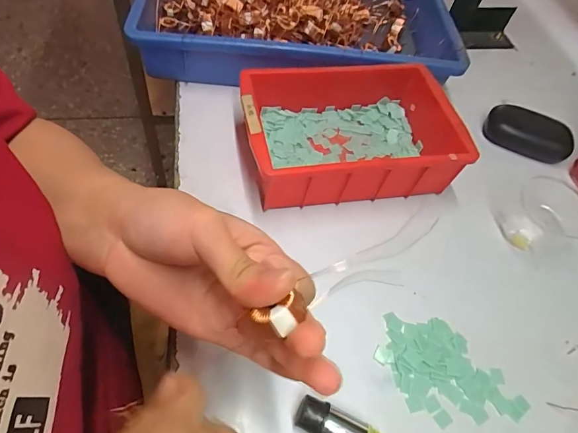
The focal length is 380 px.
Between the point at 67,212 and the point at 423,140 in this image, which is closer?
the point at 67,212

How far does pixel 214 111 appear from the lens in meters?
0.430

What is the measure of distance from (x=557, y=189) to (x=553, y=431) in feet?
0.704

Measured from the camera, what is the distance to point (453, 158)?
0.344 metres

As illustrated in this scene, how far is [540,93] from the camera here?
0.532 meters

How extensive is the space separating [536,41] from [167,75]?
531 millimetres

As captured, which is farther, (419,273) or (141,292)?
(419,273)

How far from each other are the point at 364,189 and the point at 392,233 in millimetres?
55

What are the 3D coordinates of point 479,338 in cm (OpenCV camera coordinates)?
(15.4, 9.9, 32.3)

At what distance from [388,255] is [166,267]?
0.738 feet

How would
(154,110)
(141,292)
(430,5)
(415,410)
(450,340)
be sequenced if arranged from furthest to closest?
(154,110) → (430,5) → (450,340) → (415,410) → (141,292)

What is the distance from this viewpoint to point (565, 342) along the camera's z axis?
331 millimetres

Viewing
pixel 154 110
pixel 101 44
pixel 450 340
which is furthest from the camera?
pixel 101 44

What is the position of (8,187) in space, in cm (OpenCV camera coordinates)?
(-15.2, -1.6, 19.4)

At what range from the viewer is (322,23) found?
0.454 metres

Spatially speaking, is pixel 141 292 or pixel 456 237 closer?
pixel 141 292

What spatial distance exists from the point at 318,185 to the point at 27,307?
224 millimetres

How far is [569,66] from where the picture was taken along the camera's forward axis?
0.558 m

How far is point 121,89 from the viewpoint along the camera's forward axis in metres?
1.452

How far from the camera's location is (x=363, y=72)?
1.307 ft

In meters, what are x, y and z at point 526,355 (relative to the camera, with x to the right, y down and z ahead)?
(0.190, 0.112, 0.322)

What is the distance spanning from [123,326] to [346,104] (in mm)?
332

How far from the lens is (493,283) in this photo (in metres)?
0.355
